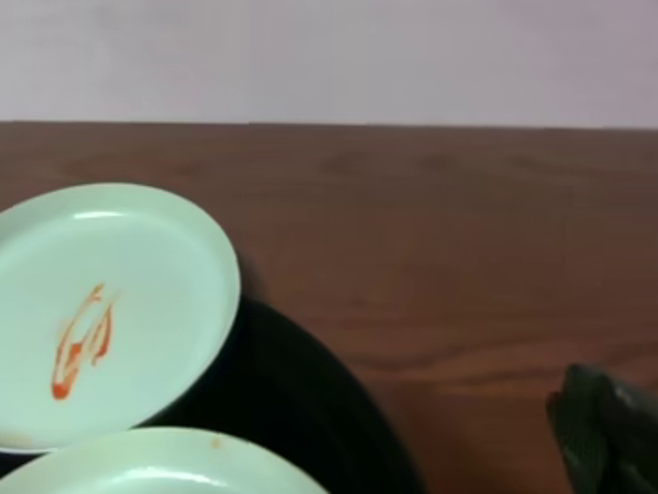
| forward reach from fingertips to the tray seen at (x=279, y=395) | 17 centimeters |
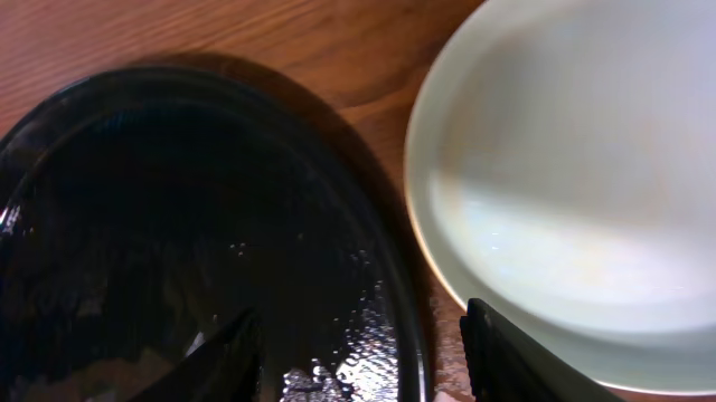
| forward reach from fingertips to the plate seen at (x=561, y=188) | 9 centimeters |
